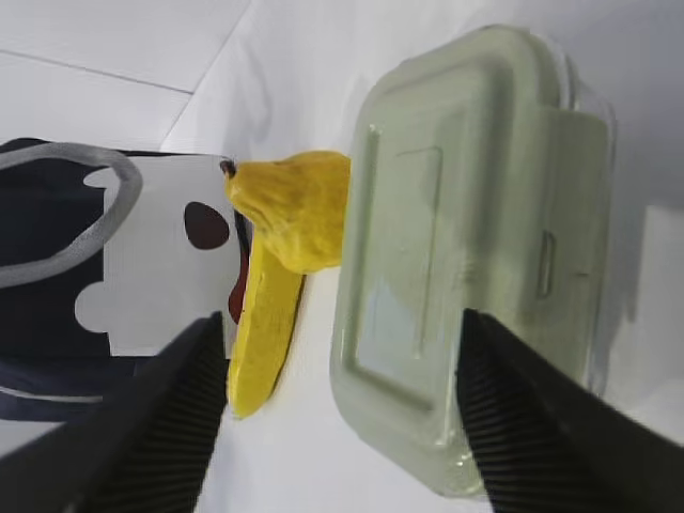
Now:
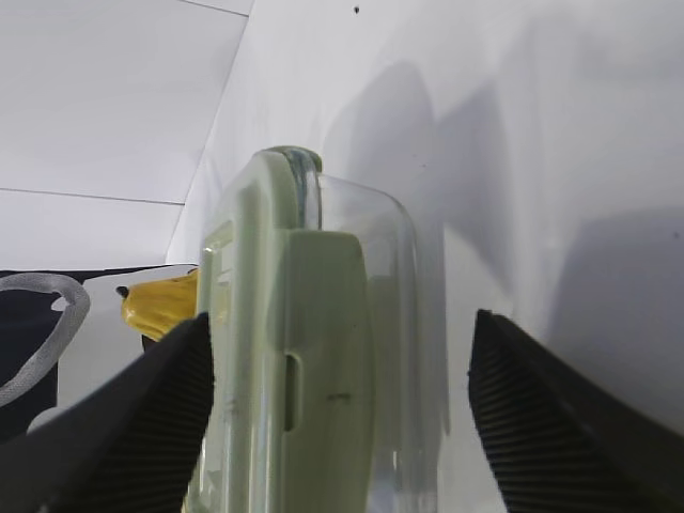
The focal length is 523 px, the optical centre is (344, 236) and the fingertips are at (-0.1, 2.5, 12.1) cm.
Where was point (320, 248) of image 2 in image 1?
[579, 129]
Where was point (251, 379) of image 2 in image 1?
[493, 253]
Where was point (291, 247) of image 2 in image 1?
[556, 125]
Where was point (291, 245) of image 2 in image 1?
[556, 123]
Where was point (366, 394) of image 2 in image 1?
[594, 277]
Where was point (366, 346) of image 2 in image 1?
[598, 234]
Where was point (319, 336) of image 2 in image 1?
[569, 219]
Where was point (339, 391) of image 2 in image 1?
[583, 270]
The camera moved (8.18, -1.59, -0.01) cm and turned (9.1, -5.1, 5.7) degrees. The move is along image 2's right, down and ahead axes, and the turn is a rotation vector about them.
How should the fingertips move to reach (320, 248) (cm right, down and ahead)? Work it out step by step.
Same point in image 1: (579, 129)
Lens distortion: small
Without the rotation = (579, 129) rotated by (-9.1, 5.1, -5.7) degrees = (623, 185)
Disparity in x = 623 − 320 = 303 px
Pixels from centre = 623 − 344 = 279 px
Depth = (focal length × move right − pixels from centre × move ahead) ÷ disparity = (523 × 8.18 − 279 × (-0.01)) ÷ 303 = (4278.14 − (-2.79)) ÷ 303 = 4280.93 ÷ 303 = 14.1 cm
Right of the camera = (x − centre x) × depth ÷ focal length = (320 − 344) × 14.1 ÷ 523 = -0.6 cm
Down from the camera = (y − centre y) × depth ÷ focal length = (248 − 236) × 14.1 ÷ 523 = 0.3 cm
Offset = (right, down, depth) − fingertips = (-0.6, 0.3, 14.1) − (-0.1, 2.5, 12.1) = (-0.5, -2.2, 2.0) cm
Between the fingers? no
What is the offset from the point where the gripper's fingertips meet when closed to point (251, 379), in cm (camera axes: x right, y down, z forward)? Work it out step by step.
Same point in image 1: (493, 253)
Lens distortion: small
Without the rotation = (493, 253) rotated by (-9.1, 5.1, -5.7) degrees = (553, 321)
Disparity in x = 553 − 251 = 302 px
Pixels from centre = 553 − 344 = 209 px
Depth = (focal length × move right − pixels from centre × move ahead) ÷ disparity = (523 × 8.18 − 209 × (-0.01)) ÷ 302 = (4278.14 − (-2.09)) ÷ 302 = 4280.23 ÷ 302 = 14.2 cm
Right of the camera = (x − centre x) × depth ÷ focal length = (251 − 344) × 14.2 ÷ 523 = -2.5 cm
Down from the camera = (y − centre y) × depth ÷ focal length = (379 − 236) × 14.2 ÷ 523 = 3.9 cm
Offset = (right, down, depth) − fingertips = (-2.5, 3.9, 14.2) − (-0.1, 2.5, 12.1) = (-2.4, 1.4, 2.1) cm
Between the fingers? no
